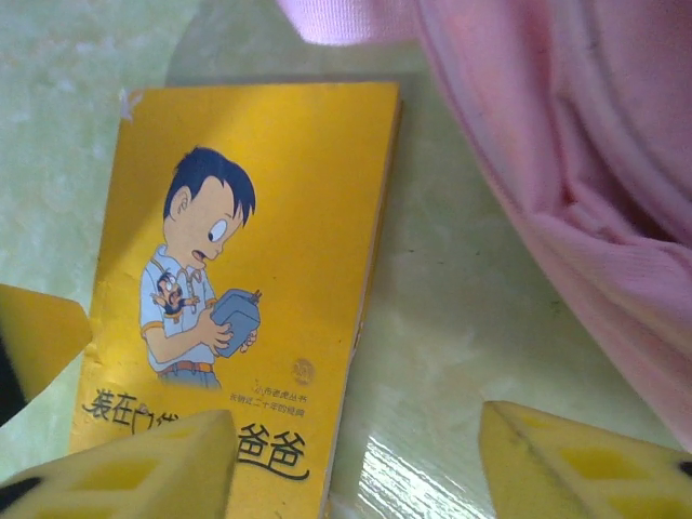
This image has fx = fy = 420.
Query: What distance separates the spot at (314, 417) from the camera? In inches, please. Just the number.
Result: 5.9
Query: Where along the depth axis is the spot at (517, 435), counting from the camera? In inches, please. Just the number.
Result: 2.9
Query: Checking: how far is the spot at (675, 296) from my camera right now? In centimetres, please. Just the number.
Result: 6.9
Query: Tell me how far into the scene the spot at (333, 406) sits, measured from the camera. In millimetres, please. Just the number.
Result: 146
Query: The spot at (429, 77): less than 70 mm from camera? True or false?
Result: false
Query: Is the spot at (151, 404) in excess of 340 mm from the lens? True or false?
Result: false
